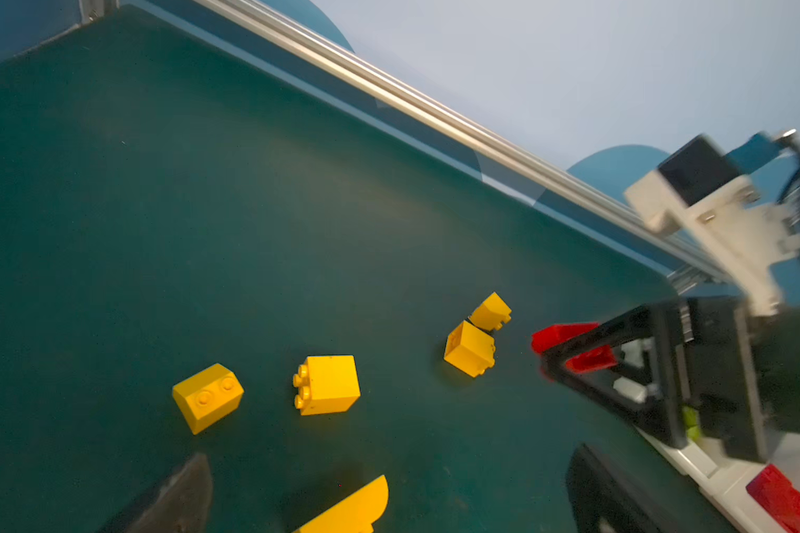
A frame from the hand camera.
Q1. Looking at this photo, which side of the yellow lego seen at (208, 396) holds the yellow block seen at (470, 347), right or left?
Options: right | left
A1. right

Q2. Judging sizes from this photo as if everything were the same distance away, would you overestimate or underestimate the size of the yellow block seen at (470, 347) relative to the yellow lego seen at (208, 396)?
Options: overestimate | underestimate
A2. underestimate

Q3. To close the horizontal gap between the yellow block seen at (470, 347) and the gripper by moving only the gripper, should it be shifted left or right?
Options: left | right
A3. right

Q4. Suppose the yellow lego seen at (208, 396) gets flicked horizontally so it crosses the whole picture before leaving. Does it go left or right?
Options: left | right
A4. right

